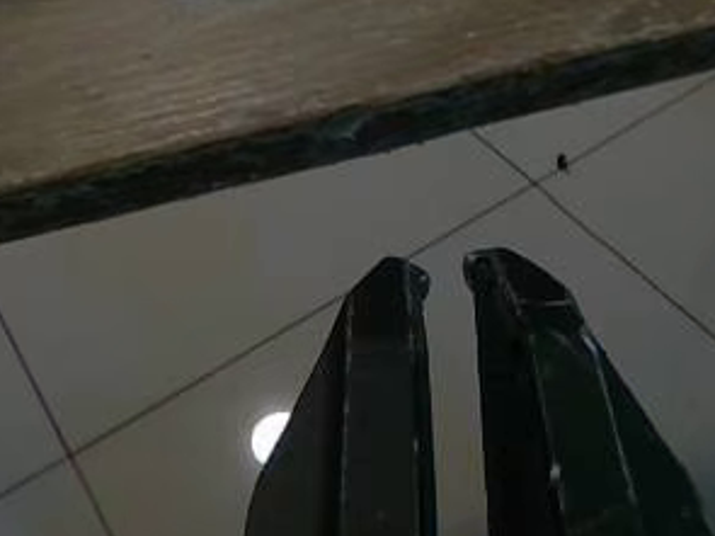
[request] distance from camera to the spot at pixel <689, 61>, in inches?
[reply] about 5.8 in
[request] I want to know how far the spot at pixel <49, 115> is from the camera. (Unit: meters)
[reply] about 0.139 m
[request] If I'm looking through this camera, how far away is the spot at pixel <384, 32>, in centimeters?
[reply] about 14.7 cm
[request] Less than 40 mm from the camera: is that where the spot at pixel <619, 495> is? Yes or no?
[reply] no
